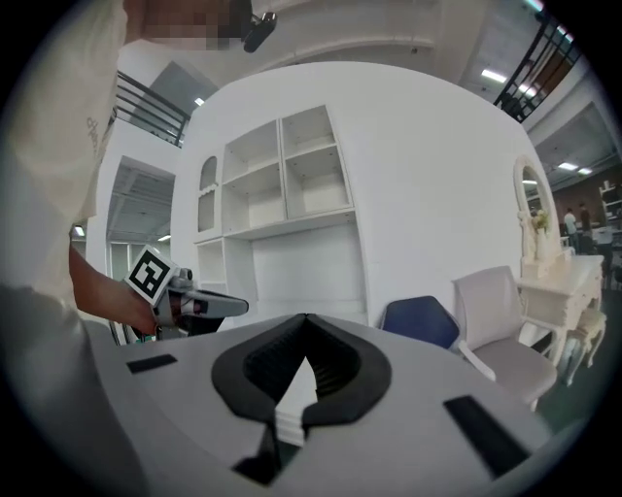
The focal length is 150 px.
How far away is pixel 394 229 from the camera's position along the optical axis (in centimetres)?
71.4

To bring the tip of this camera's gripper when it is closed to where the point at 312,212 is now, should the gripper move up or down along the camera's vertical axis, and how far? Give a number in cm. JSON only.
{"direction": "up", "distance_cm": 19.0}

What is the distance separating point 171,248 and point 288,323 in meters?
2.050

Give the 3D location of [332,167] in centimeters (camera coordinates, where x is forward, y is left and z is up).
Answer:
(75.9, -13.5, 43.3)

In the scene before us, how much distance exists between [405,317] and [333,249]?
0.529 meters

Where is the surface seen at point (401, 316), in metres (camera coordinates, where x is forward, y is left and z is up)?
(0.634, -0.476, -0.369)

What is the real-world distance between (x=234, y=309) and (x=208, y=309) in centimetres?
4.1

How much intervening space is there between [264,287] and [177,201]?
5.218 ft

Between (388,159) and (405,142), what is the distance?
0.617ft

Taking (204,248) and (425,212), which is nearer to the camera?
(425,212)

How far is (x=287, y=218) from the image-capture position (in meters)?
0.636

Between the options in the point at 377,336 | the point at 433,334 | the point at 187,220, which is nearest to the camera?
the point at 377,336

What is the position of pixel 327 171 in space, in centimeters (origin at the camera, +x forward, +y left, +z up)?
(79.4, -10.6, 42.7)

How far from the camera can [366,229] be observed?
75.7 cm

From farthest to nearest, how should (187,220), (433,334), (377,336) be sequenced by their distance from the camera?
1. (187,220)
2. (433,334)
3. (377,336)

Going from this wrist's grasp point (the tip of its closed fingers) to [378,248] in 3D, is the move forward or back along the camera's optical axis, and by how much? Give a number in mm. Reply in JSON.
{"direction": "forward", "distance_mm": 629}

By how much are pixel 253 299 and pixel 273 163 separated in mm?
827

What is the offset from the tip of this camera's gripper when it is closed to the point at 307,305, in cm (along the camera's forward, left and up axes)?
(72.4, -0.1, -30.4)

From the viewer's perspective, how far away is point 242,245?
89.3 cm

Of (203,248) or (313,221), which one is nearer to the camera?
(313,221)

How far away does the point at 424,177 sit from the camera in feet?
2.188

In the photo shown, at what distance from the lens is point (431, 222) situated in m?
0.654

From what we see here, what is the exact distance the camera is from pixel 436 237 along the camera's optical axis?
64.2cm

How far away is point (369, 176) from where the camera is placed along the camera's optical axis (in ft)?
2.495

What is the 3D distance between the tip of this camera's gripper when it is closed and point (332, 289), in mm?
731

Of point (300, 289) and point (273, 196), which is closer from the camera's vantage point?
point (300, 289)

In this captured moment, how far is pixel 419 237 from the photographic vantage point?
67.2 centimetres
